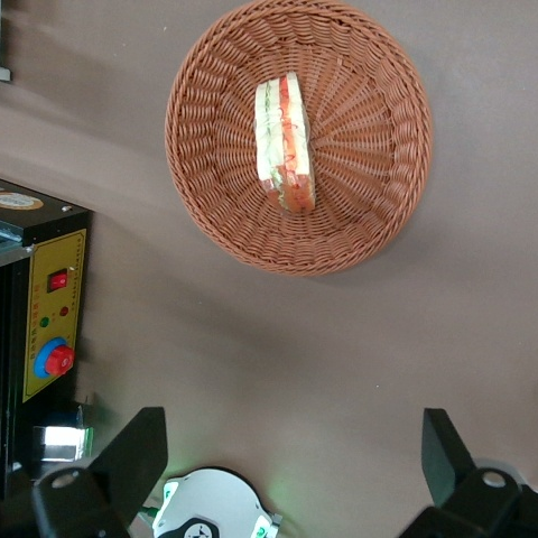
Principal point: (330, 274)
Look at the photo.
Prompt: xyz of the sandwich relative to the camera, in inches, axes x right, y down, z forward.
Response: [-1.8, -5.1, 16.6]

